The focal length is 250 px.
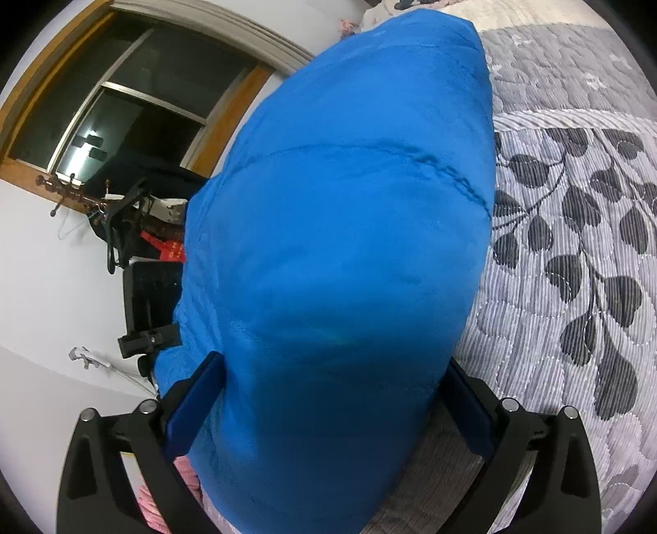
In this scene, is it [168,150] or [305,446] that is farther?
[168,150]

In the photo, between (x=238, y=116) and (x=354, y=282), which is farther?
(x=238, y=116)

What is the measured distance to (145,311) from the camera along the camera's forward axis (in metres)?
0.223

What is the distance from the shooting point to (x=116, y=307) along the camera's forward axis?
1035mm

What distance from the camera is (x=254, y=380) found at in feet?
0.271

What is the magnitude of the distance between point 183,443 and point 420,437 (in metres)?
0.104

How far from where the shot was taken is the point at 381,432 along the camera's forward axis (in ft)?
0.267

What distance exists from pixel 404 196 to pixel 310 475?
0.110 metres

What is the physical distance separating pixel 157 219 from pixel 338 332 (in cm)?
122.7

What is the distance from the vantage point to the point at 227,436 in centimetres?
9.2

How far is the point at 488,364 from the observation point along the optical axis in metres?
0.091

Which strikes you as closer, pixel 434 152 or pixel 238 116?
pixel 434 152

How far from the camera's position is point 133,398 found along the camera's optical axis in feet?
3.602

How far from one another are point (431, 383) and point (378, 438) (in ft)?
0.096

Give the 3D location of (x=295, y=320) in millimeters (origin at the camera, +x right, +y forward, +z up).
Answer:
(-11, 79, -13)

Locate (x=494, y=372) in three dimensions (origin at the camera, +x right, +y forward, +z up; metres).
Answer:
(0.073, 0.088, -0.041)

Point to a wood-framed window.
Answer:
(123, 111)

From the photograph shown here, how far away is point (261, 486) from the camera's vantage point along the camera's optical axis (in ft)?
0.266
